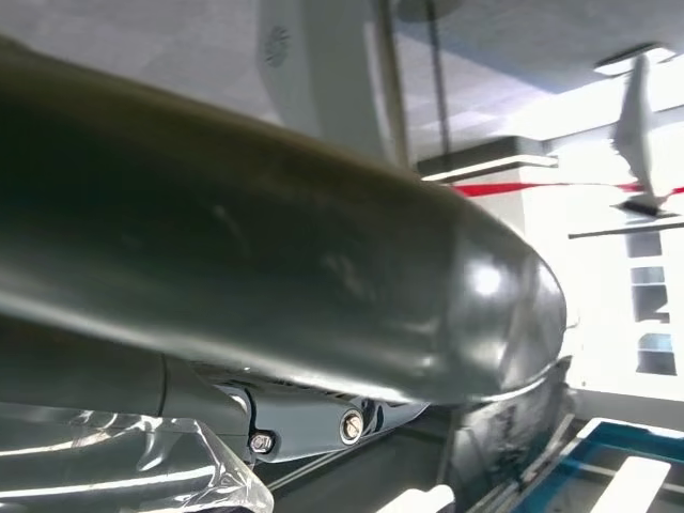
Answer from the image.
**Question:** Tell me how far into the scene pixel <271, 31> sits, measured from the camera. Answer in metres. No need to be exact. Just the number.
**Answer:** 1.15

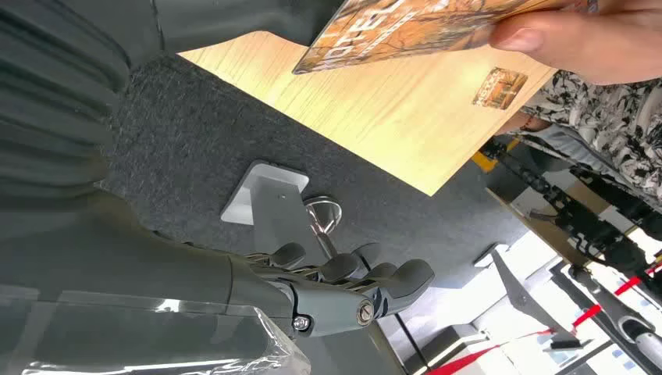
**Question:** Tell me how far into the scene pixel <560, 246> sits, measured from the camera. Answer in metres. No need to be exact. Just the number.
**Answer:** 1.98

